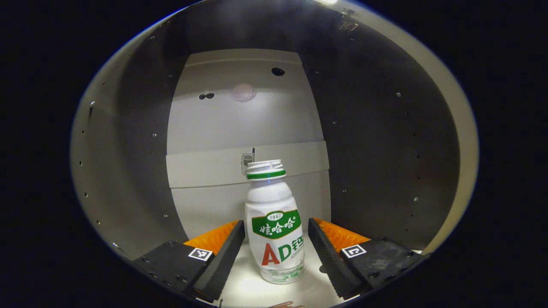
How far is the point at (189, 213) from me, looking through this camera? The camera is 23.4 cm from the point at (189, 213).
How far is the point at (256, 209) from me, looking through this camera? The camera is 12.0 cm from the point at (256, 209).
How far is the point at (168, 122) from me, looking through this camera? The camera is 23.9 cm from the point at (168, 122).
How far is the point at (268, 247) from me, looking through this camera? The camera is 10.9 cm from the point at (268, 247).
How far is the point at (227, 256) from me, looking through this camera? The camera is 7.6 cm from the point at (227, 256).
How far is the point at (255, 93) from me, looking through this camera? The camera is 29.5 cm from the point at (255, 93).
Looking at this photo, what's the depth of the point at (340, 200)? Its depth is about 27.6 cm.
How far apart are the point at (227, 256) and the point at (256, 209) in real space, point to point? About 5.8 cm.
